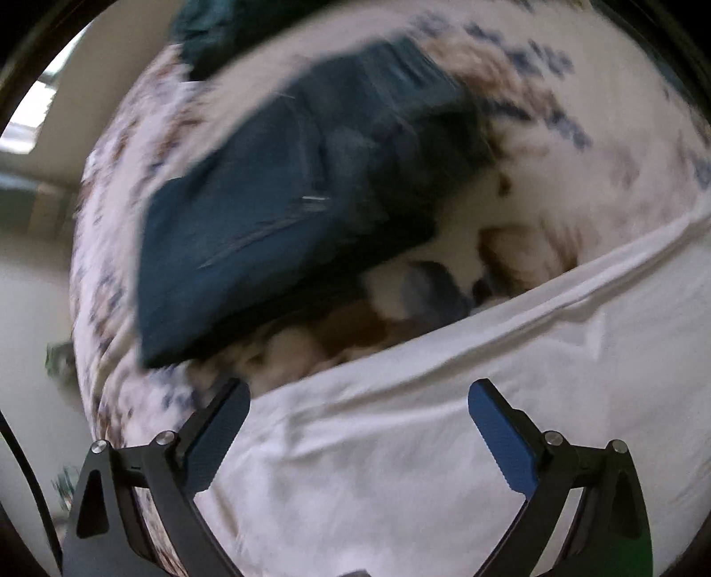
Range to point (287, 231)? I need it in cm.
13.5 centimeters

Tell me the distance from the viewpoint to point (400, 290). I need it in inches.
5.9 inches

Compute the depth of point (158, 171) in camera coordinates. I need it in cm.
26.1 centimeters

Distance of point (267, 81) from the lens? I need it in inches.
7.8 inches

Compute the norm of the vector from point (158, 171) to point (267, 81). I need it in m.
0.192 meters

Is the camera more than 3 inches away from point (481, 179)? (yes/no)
yes

